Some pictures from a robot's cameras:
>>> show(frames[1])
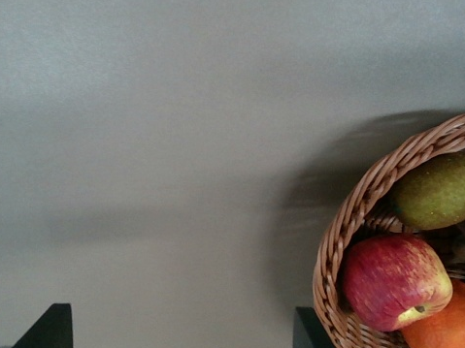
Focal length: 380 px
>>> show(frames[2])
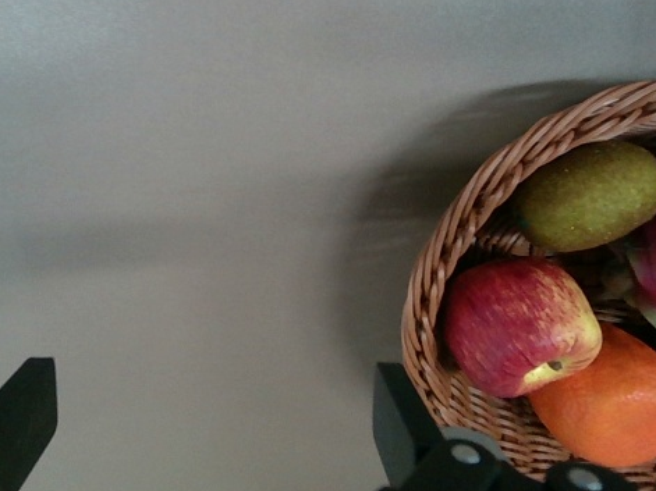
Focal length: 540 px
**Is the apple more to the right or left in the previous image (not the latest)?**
right

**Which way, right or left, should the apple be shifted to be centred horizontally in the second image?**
left

